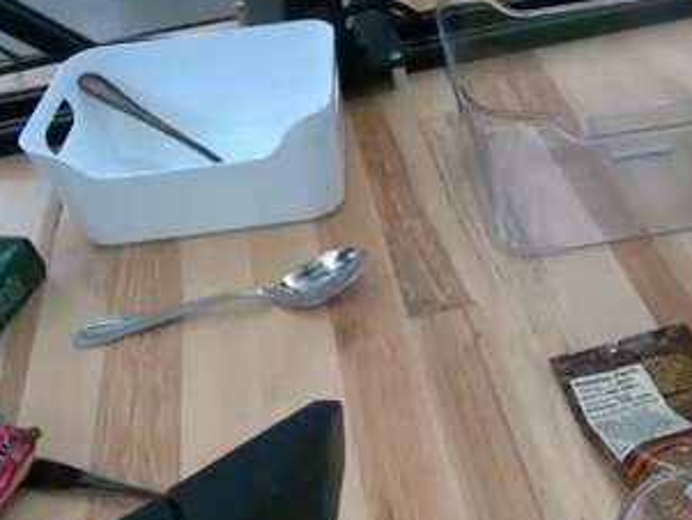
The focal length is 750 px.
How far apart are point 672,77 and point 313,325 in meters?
0.364

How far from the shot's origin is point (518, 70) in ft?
2.066

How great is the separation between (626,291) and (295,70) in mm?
296

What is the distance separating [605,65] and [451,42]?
0.431 ft

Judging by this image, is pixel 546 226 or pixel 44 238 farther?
pixel 44 238

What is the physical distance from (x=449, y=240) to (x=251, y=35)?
215 mm

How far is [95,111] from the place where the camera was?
57.6 centimetres

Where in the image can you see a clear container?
(686,123)

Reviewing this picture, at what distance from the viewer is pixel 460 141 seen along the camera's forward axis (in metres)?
0.565

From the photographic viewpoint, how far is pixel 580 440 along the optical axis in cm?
34.8

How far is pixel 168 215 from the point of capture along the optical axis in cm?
51.4

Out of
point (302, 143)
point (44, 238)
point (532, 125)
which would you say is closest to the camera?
point (532, 125)

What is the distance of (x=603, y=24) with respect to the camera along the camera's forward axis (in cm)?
64.7

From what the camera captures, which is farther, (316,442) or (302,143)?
(302,143)

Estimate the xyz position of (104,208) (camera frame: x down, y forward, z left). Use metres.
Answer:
(-0.032, 0.510, 0.152)

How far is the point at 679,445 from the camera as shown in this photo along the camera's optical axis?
1.015 ft

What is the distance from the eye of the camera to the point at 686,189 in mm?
421

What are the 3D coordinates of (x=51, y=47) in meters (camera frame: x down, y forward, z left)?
(-0.162, 0.623, 0.222)
